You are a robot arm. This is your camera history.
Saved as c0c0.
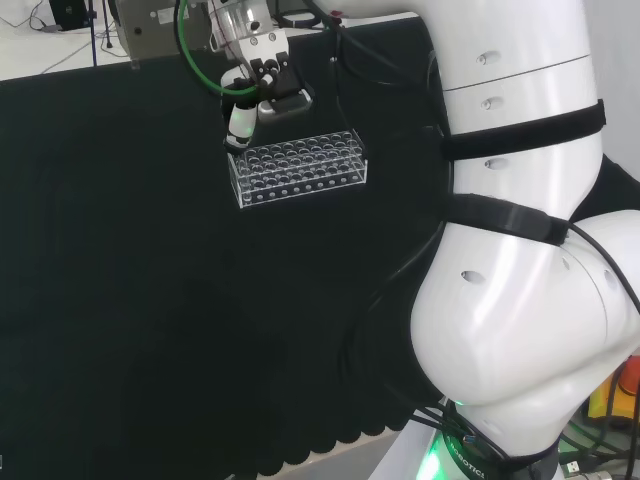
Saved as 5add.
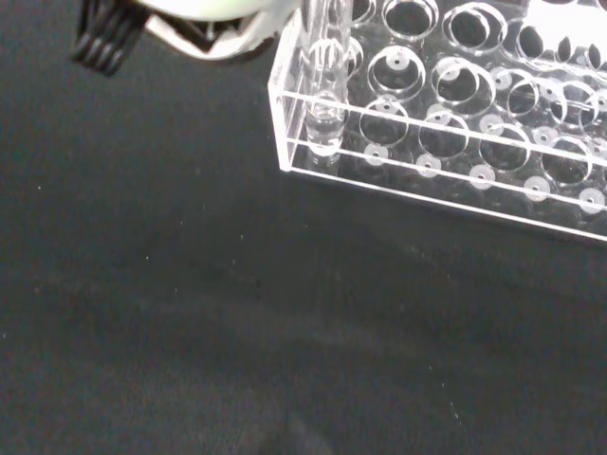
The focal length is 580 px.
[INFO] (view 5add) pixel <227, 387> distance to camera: 23.9 cm
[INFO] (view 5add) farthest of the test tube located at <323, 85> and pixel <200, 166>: pixel <200, 166>
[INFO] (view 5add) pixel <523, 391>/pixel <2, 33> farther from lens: pixel <2, 33>
